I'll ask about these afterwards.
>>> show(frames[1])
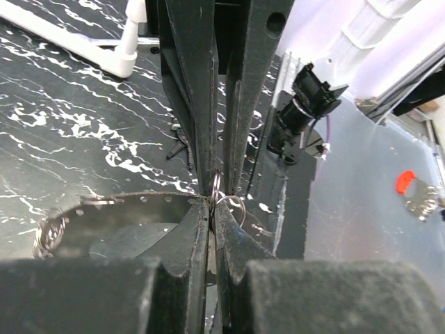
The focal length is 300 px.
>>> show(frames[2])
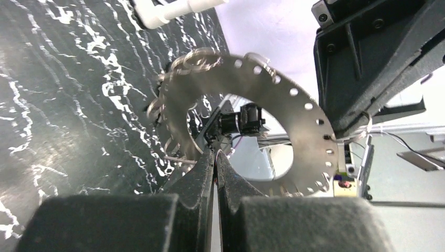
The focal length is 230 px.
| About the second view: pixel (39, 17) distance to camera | 28.1 cm. |
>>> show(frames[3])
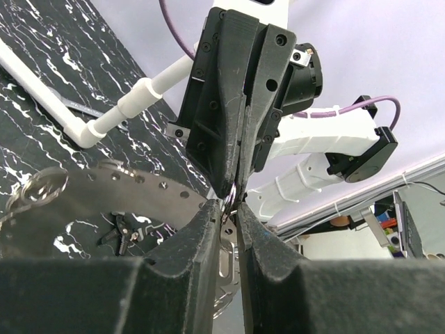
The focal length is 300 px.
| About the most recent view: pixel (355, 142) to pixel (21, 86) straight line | 50.7 cm. |
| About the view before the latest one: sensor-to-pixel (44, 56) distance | 28.1 cm. |
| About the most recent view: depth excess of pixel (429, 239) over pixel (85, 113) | 249.7 cm. |
